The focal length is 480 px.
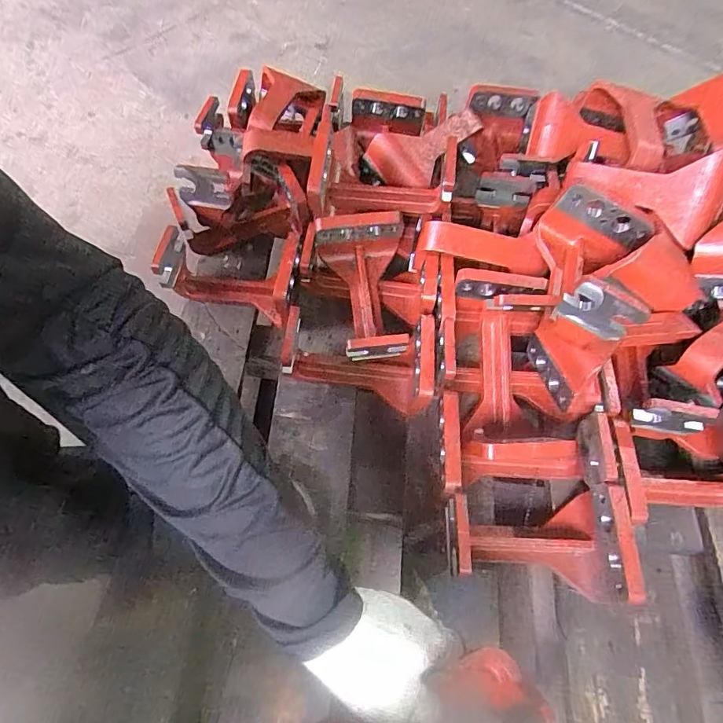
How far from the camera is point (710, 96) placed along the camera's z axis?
0.660m

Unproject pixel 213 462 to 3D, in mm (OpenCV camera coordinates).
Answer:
(-85, 58, 273)

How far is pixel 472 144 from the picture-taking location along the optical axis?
28.85 inches

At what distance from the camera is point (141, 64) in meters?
1.118

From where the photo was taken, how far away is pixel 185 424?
0.264 m

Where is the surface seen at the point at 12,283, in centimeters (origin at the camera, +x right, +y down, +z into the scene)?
(-14.9, -3.3, 20.3)

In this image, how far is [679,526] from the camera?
1.760 feet

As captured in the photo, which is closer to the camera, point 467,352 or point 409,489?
point 409,489

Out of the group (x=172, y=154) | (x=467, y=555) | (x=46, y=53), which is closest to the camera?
(x=467, y=555)

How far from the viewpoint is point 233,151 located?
725 millimetres

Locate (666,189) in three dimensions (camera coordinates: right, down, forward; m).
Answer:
(0.323, -0.182, 0.503)

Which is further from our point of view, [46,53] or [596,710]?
[46,53]

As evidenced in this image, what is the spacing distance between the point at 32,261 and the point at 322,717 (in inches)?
17.45

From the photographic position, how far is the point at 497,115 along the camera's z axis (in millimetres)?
727

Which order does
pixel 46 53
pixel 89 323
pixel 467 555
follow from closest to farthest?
pixel 89 323
pixel 467 555
pixel 46 53

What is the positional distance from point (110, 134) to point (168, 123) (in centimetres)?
12.0

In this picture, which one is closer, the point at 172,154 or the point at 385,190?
the point at 385,190

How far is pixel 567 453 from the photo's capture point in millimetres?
494

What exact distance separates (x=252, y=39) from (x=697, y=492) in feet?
4.412

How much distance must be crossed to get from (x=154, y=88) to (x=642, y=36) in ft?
3.772

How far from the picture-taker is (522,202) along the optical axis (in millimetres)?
626

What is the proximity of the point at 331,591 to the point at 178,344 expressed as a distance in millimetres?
173

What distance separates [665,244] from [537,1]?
3.806 feet
